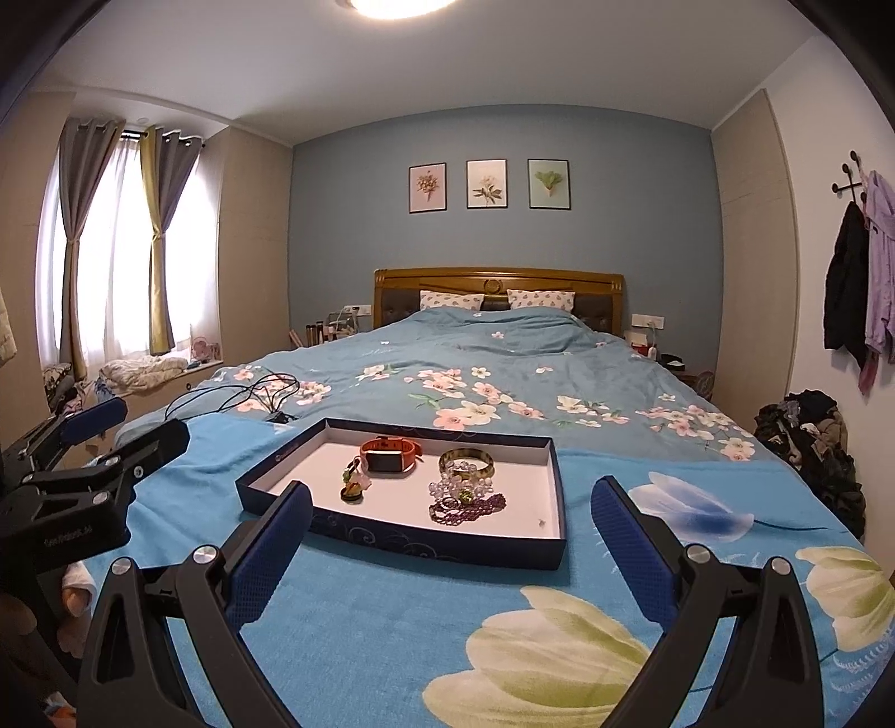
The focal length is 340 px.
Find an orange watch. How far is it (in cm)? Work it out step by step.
Pixel: (384, 453)
Edges: (360, 453), (421, 456)
Size in the image = sqrt((421 - 360)^2 + (456 - 453)^2) = 61 px
Physical size ≈ 7.0 cm
Depth = focal length * physical size / size in the image = 340 * 7.0 / 61 = 39.0 cm
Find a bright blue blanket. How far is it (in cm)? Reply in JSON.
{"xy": [364, 638], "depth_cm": 16.6}
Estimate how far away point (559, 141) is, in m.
1.913
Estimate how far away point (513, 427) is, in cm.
64.5
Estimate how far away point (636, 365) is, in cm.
122.7
